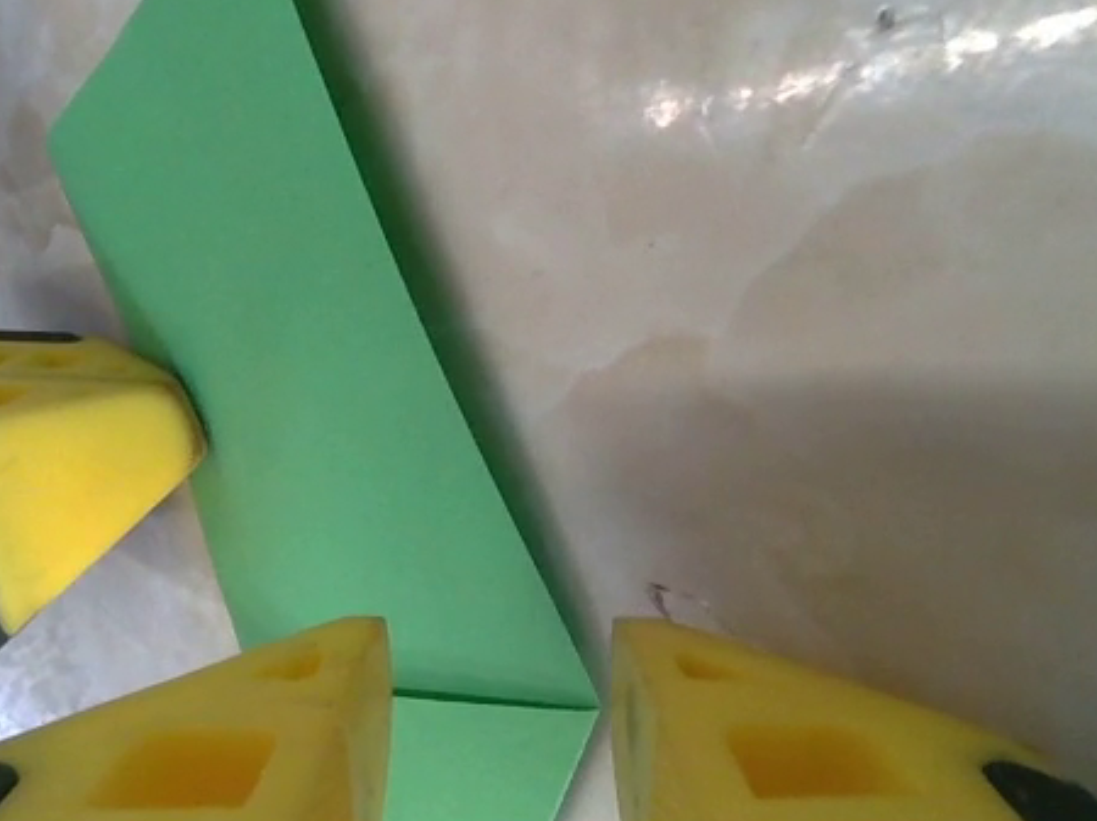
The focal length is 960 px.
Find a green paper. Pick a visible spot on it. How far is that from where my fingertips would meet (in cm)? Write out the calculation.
Where the fingertips would meet: pixel (501, 664), depth ≈ 9.3 cm
Green paper: pixel (205, 164), depth ≈ 13.1 cm
Ahead = object depth - fingertip depth = 13.1 - 9.3 = 3.8 cm
Right of the fingertips ≈ -4.0 cm
Down from the fingertips ≈ -5.4 cm
Total distance = √(ahead² + right² + down²) = √(3.8² + (-4.0)² + (-5.4)²) = 7.7 cm
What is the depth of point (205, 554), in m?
0.189
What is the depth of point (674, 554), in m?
0.093
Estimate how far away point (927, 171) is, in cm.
6.4
